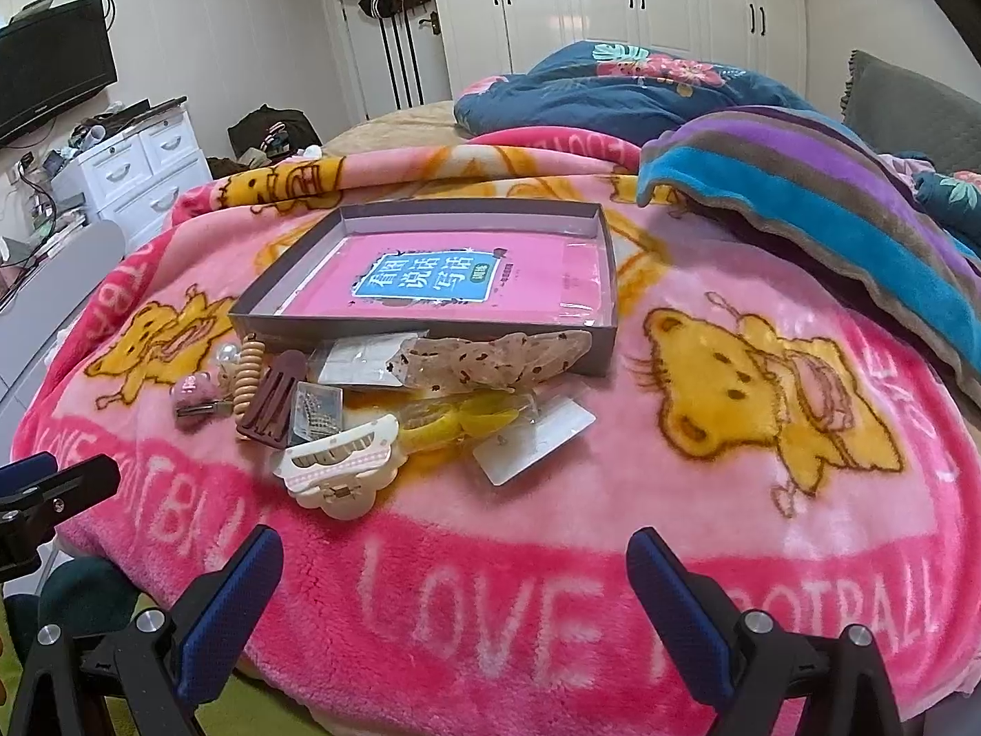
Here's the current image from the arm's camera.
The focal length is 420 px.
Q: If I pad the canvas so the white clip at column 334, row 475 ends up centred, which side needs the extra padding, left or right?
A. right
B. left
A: B.
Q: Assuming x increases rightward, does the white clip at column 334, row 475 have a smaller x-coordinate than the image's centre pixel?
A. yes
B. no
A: A.
